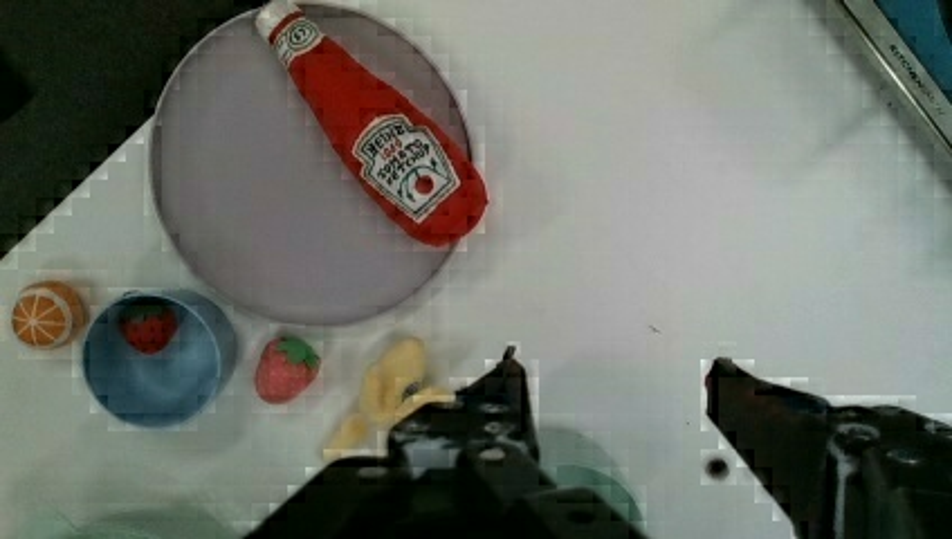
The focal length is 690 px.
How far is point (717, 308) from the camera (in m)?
0.557
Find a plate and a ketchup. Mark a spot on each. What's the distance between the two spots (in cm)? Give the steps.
Plate: pixel (245, 225), depth ≈ 54.0 cm
Ketchup: pixel (382, 140), depth ≈ 49.6 cm
Gap across the image ≈ 12.8 cm
Depth gap = 54.0 - 49.6 = 4.4 cm
Distance = √(gap across the image² + depth gap²) = √(12.8² + 4.4²) = 13.5 cm
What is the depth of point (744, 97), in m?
0.567
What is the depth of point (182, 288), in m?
0.547
